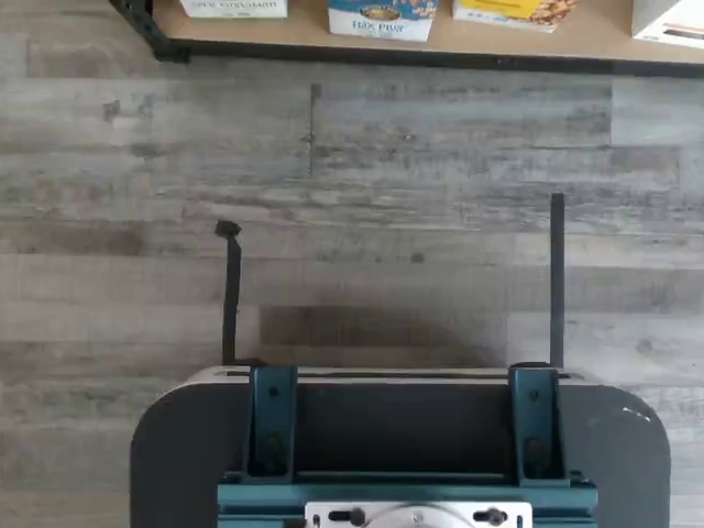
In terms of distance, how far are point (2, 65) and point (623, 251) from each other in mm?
912

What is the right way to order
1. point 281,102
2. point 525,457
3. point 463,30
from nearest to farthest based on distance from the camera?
1. point 525,457
2. point 463,30
3. point 281,102

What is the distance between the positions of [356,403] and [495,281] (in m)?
0.396

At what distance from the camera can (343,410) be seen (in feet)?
2.021

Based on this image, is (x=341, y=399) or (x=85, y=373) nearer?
(x=341, y=399)

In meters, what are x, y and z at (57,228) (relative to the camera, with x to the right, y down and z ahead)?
(-0.428, -0.067, 0.941)

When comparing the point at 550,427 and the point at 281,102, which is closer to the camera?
the point at 550,427

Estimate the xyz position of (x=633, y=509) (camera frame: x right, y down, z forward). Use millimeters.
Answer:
(257, 221, 632)

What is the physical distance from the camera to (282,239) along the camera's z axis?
3.084ft

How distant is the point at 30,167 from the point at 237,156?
0.951 ft

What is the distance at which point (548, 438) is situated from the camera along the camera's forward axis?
1.925 ft

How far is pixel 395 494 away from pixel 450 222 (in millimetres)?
475

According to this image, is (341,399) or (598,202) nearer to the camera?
(341,399)

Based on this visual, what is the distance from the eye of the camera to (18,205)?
0.940 meters

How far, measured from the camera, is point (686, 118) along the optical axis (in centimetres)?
94.1

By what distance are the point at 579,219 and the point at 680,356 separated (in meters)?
0.244

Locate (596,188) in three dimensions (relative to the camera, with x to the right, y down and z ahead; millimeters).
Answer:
(332, -123, 940)

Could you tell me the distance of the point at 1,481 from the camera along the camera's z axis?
94.9cm

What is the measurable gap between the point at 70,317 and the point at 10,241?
13.6cm

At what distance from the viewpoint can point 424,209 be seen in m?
0.939

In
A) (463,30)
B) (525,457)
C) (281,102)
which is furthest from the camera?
(281,102)

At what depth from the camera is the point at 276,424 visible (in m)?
0.589

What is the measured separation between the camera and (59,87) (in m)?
0.937
